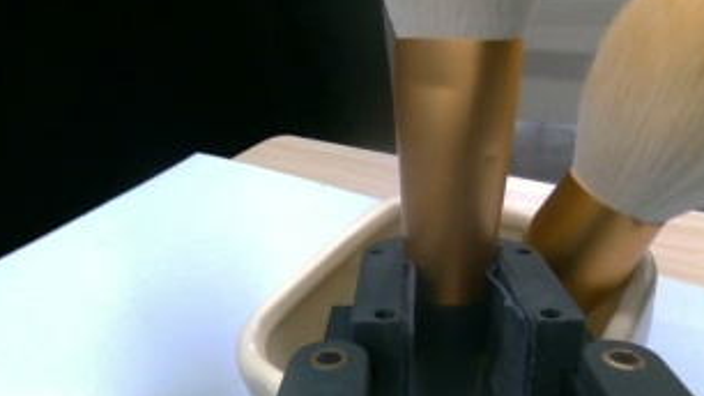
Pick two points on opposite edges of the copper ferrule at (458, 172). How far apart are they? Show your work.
True span ≈ 4.3 cm
Edge pixels: (458, 40), (458, 302)
Span in pixels = 302 − 40 = 262 px
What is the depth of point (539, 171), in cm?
164.5
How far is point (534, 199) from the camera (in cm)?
38.0
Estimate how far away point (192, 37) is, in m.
1.269
